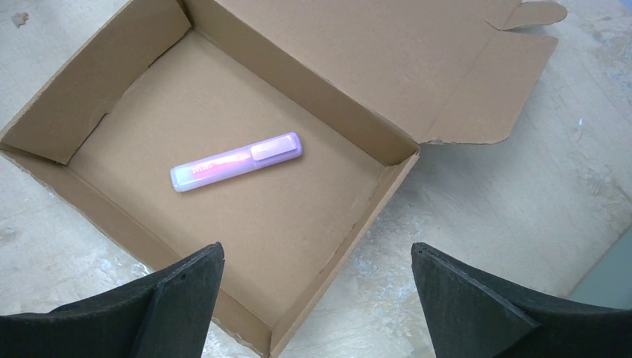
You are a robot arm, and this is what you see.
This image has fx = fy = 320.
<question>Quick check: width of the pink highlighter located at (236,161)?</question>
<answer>23 mm</answer>
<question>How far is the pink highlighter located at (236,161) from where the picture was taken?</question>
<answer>285 mm</answer>
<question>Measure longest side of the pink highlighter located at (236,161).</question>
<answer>118 mm</answer>
